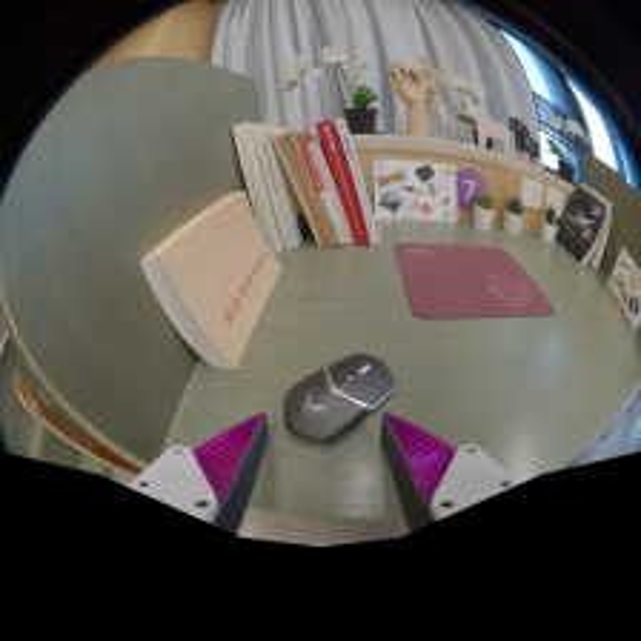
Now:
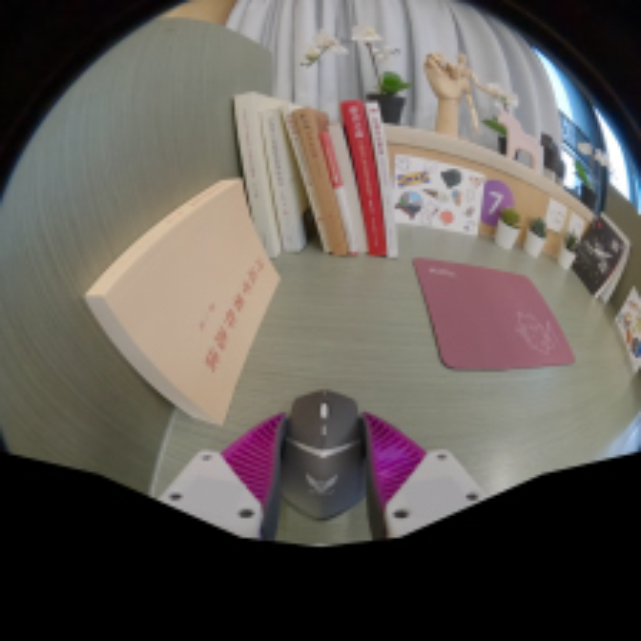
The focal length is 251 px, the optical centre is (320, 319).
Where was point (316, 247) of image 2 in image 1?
[311, 243]
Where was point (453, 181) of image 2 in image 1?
[427, 176]
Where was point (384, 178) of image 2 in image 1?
[358, 180]
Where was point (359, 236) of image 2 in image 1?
[344, 229]
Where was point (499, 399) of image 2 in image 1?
[470, 339]
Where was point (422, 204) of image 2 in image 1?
[401, 200]
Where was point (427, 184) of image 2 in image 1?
[404, 181]
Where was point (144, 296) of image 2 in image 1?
[184, 262]
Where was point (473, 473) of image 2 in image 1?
[450, 397]
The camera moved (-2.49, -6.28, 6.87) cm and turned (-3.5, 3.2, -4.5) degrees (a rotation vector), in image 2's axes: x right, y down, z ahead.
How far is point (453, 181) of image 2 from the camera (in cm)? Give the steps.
Match in image 1: (427, 176)
Lens distortion: too large to triangulate
Depth by eye ≈ 41.4 cm
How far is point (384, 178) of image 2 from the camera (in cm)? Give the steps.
Match in image 1: (358, 180)
Lens distortion: too large to triangulate
Depth by eye ≈ 29.7 cm
